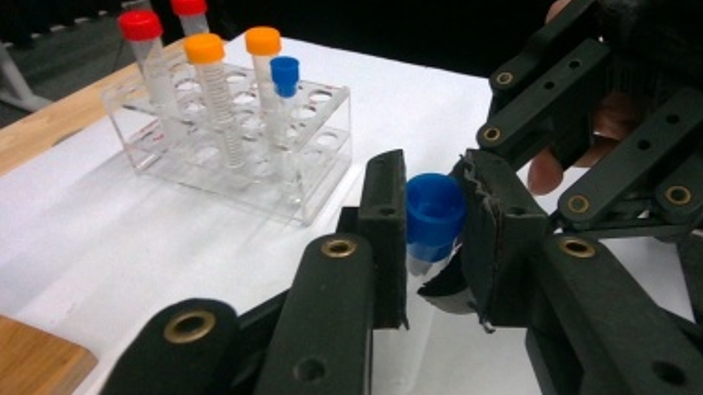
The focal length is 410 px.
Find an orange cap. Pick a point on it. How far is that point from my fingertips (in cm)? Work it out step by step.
Where the fingertips would meet: pixel (432, 195), depth ≈ 11.2 cm
Orange cap: pixel (204, 47), depth ≈ 23.3 cm
Ahead = object depth - fingertip depth = 23.3 - 11.2 = 12.1 cm
Right of the fingertips ≈ -12.1 cm
Down from the fingertips ≈ -7.9 cm
Distance = √(ahead² + right² + down²) = √(12.1² + (-12.1)² + (-7.9)²) = 18.8 cm
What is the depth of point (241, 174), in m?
0.306
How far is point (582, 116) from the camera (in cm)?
14.4
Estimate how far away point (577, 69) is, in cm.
13.2
